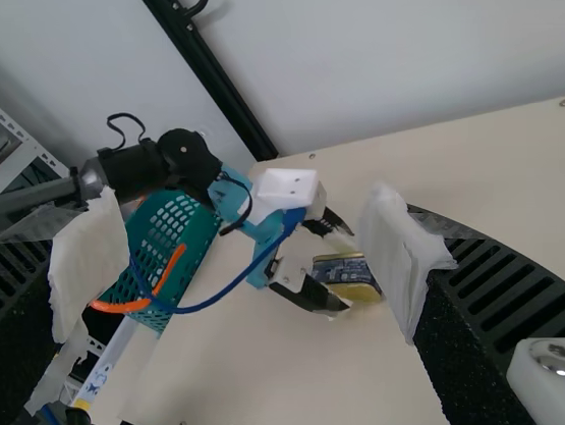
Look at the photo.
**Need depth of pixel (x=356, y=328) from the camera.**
Roughly 0.528 m

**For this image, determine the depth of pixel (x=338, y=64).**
Roughly 0.762 m

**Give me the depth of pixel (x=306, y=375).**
Roughly 0.519 m

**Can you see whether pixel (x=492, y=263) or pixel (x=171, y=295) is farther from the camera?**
Pixel (x=171, y=295)

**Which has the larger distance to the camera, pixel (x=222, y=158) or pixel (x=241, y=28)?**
Pixel (x=222, y=158)

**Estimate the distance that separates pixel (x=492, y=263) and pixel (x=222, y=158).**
Roughly 1.038 m

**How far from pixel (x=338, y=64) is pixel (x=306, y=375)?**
Roughly 0.553 m

